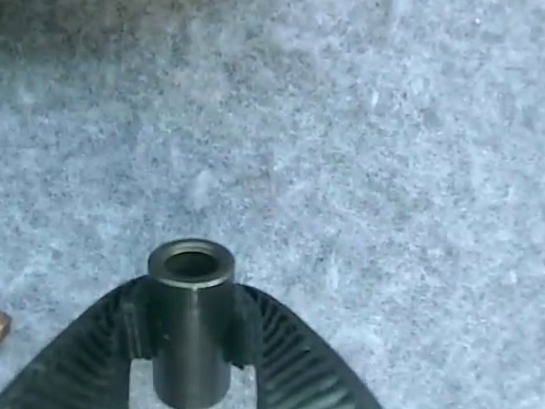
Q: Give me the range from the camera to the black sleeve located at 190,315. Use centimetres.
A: 10.5
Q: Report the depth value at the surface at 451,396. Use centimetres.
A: 14.6
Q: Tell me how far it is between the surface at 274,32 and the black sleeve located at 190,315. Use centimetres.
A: 7.9
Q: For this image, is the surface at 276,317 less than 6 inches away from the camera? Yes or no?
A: yes
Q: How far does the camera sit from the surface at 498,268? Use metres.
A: 0.145
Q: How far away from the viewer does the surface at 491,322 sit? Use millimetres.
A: 145
